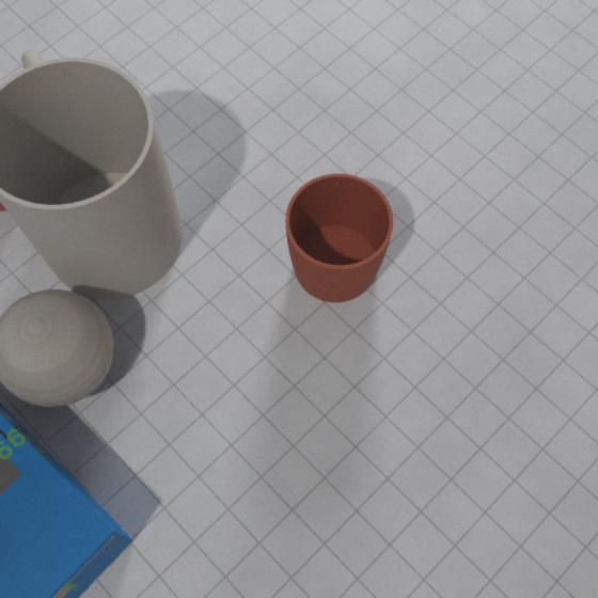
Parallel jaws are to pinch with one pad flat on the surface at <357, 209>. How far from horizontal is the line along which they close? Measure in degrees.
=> 4
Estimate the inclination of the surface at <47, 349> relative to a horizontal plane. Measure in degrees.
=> 23
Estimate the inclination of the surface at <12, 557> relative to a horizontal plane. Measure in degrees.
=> 0
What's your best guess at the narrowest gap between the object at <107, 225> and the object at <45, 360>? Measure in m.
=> 0.01
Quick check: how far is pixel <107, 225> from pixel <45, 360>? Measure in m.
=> 0.07
